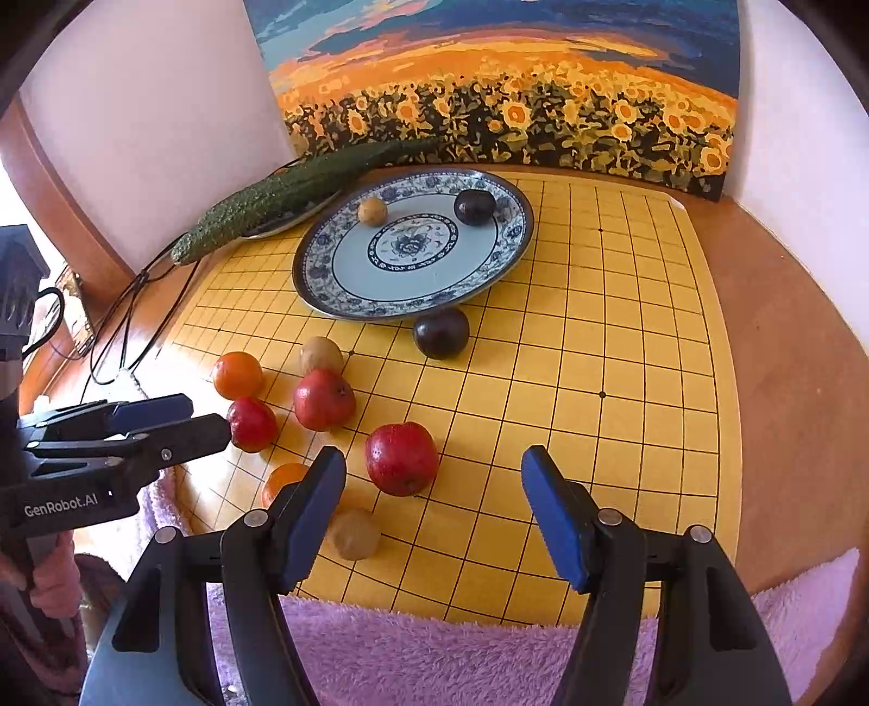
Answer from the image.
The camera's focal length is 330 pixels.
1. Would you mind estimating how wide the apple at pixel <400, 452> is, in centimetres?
2.9 cm
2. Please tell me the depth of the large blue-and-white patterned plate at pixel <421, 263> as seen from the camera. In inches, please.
8.5 in
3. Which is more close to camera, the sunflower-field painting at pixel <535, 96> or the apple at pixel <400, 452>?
the apple
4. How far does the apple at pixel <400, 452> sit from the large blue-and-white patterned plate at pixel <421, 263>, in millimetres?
135 mm
